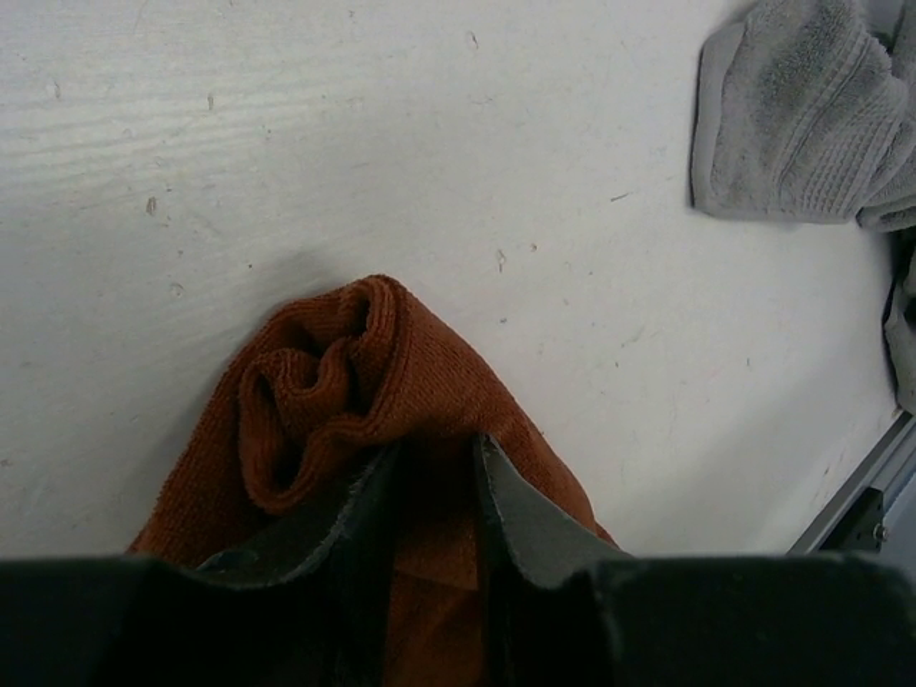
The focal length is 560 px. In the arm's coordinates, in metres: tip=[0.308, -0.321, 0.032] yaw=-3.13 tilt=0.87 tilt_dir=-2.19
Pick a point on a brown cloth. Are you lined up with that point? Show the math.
Brown cloth: pixel (354, 368)
Where the gripper would land if lowered straight down: (436, 440)
Gap right in the picture ≈ -0.023 m
Gap up in the picture ≈ 0.022 m
Picture right, in the arm's axes = (cos(yaw), sin(yaw)) = (cos(-3.13), sin(-3.13)) = (-1.000, -0.012)
Picture up, in the arm's axes = (-sin(yaw), cos(yaw)) = (0.012, -1.000)
Move = gap right × picture right + gap up × picture up = -0.023 × (-1.000, -0.012) + 0.022 × (0.012, -1.000) = (0.023, -0.022) m
Target = tip + move = (0.308, -0.321) + (0.023, -0.022) = (0.331, -0.343) m
Distance to move = √(0.023² + (-0.022)²) = 0.032 m
Lined up (within 0.02 m)? 0.032 ≥ 0.02, so no
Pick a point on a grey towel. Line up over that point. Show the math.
Grey towel: pixel (803, 100)
Where the gripper would land if lowered straight down: (436, 440)
Gap right in the picture ≈ 0.197 m
Gap up in the picture ≈ 0.118 m
Picture right, in the arm's axes = (cos(yaw), sin(yaw)) = (cos(-3.13), sin(-3.13)) = (-1.000, -0.012)
Picture up, in the arm's axes = (-sin(yaw), cos(yaw)) = (0.012, -1.000)
Move = gap right × picture right + gap up × picture up = 0.197 × (-1.000, -0.012) + 0.118 × (0.012, -1.000) = (-0.196, -0.120) m
Target = tip + move = (0.308, -0.321) + (-0.196, -0.120) = (0.112, -0.441) m
Distance to move = √((-0.196)² + (-0.120)²) = 0.230 m
Lined up before the move (within 0.02 m)? 0.230 ≥ 0.02, so no
